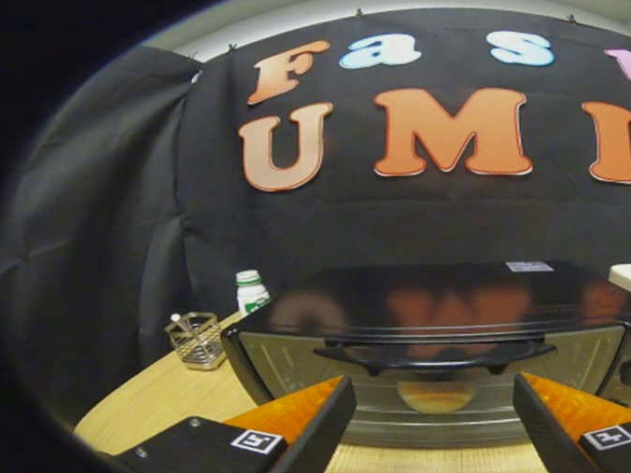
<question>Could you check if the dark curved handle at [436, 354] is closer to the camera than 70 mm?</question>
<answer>nope</answer>
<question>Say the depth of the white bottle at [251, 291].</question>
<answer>45.1 cm</answer>
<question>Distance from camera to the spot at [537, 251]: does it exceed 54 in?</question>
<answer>nope</answer>
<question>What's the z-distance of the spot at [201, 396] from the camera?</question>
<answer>38.7 cm</answer>
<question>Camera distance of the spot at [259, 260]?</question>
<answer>94.2 cm</answer>
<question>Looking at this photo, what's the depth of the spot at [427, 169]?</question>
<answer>72.1 cm</answer>
